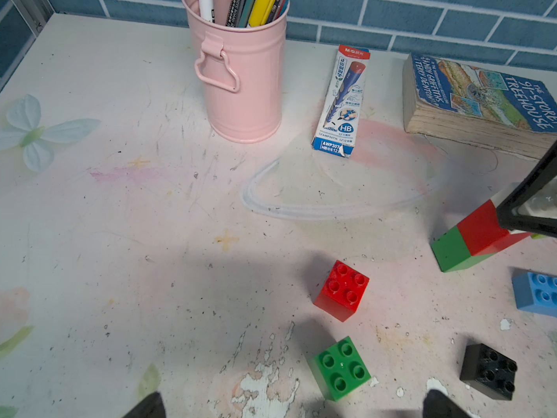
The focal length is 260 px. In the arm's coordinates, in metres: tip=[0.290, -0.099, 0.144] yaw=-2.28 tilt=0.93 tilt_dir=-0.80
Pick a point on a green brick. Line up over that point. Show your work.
Green brick: at (339, 368)
Going straight down, the gripper lands at: (273, 388)
Offset right in the picture ≈ 0.047 m
Offset up in the picture ≈ 0.013 m
Picture right, in the arm's axes = (cos(yaw), sin(yaw)) = (cos(-2.28), sin(-2.28)) = (-0.651, -0.759)
Picture up, in the arm's axes = (-sin(yaw), cos(yaw)) = (0.759, -0.651)
Move = offset right * picture right + offset up * picture up = 0.047 * (-0.651, -0.759) + 0.013 * (0.759, -0.651) = (-0.021, -0.044) m
Target = tip + move = (0.290, -0.099) + (-0.021, -0.044) = (0.269, -0.143) m
Length of the move = sqrt((-0.021)^2 + (-0.044)^2) = 0.049 m
Lined up to begin with (within 0.02 m)? 0.049 >= 0.02, so no
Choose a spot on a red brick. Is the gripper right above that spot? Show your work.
Red brick: at (341, 290)
Going straight down, the gripper lands at: (273, 388)
Offset right in the picture ≈ 0.053 m
Offset up in the picture ≈ 0.068 m
Picture right, in the arm's axes = (cos(yaw), sin(yaw)) = (cos(-2.28), sin(-2.28)) = (-0.651, -0.759)
Picture up, in the arm's axes = (-sin(yaw), cos(yaw)) = (0.759, -0.651)
Move = offset right * picture right + offset up * picture up = 0.053 * (-0.651, -0.759) + 0.068 * (0.759, -0.651) = (0.017, -0.084) m
Target = tip + move = (0.290, -0.099) + (0.017, -0.084) = (0.307, -0.183) m
Length of the move = sqrt(0.017^2 + (-0.084)^2) = 0.086 m
Lined up (within 0.02 m)? 0.086 >= 0.02, so no
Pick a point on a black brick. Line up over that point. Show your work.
Black brick: at (489, 370)
Going straight down, the gripper lands at: (273, 388)
Offset right in the picture ≈ 0.177 m
Offset up in the picture ≈ 0.012 m
Picture right, in the arm's axes = (cos(yaw), sin(yaw)) = (cos(-2.28), sin(-2.28)) = (-0.651, -0.759)
Picture up, in the arm's axes = (-sin(yaw), cos(yaw)) = (0.759, -0.651)
Move = offset right * picture right + offset up * picture up = 0.177 * (-0.651, -0.759) + 0.012 * (0.759, -0.651) = (-0.106, -0.142) m
Target = tip + move = (0.290, -0.099) + (-0.106, -0.142) = (0.184, -0.241) m
Length of the move = sqrt((-0.106)^2 + (-0.142)^2) = 0.177 m
Lined up to begin with (within 0.02 m)? 0.177 >= 0.02, so no
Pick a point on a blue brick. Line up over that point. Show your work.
Blue brick: at (556, 295)
Going straight down, the gripper lands at: (273, 388)
Offset right in the picture ≈ 0.267 m
Offset up in the picture ≈ 0.073 m
Picture right, in the arm's axes = (cos(yaw), sin(yaw)) = (cos(-2.28), sin(-2.28)) = (-0.651, -0.759)
Picture up, in the arm's axes = (-sin(yaw), cos(yaw)) = (0.759, -0.651)
Move = offset right * picture right + offset up * picture up = 0.267 * (-0.651, -0.759) + 0.073 * (0.759, -0.651) = (-0.118, -0.250) m
Target = tip + move = (0.290, -0.099) + (-0.118, -0.250) = (0.172, -0.349) m
Length of the move = sqrt((-0.118)^2 + (-0.250)^2) = 0.276 m
Lined up to begin with (within 0.02 m)? 0.276 >= 0.02, so no
